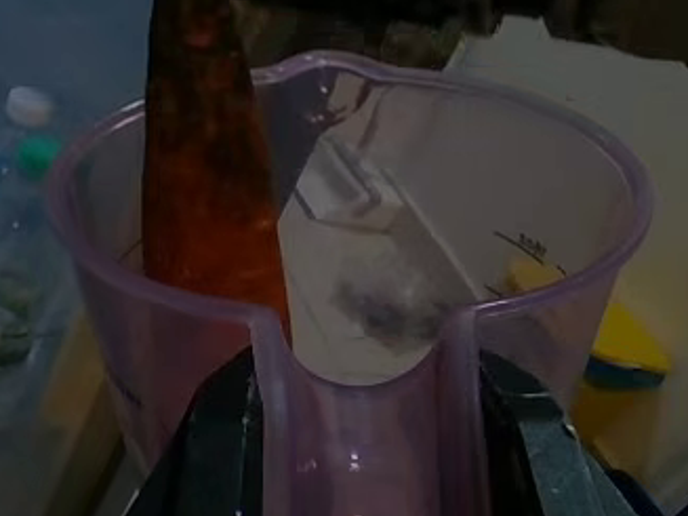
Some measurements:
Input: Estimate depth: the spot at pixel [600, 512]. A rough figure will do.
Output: ~7 cm
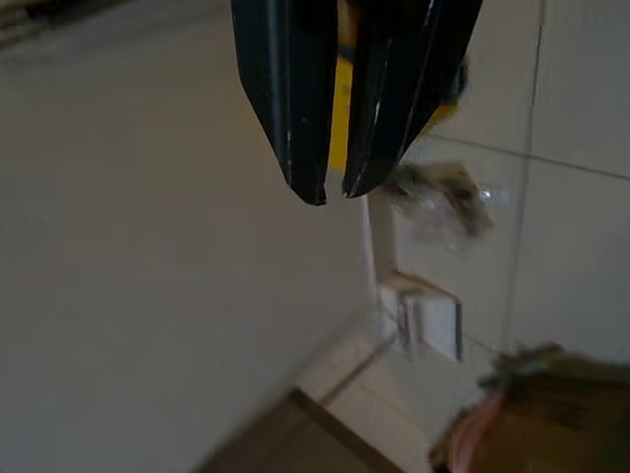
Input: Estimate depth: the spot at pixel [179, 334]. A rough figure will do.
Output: ~90 cm
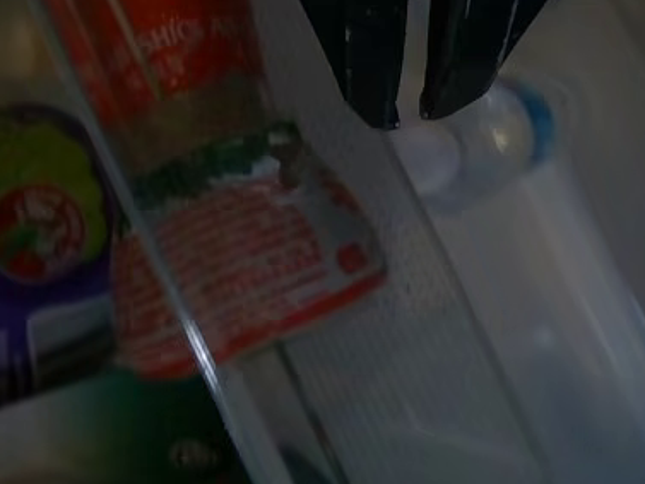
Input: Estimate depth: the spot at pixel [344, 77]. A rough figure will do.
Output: ~9 cm
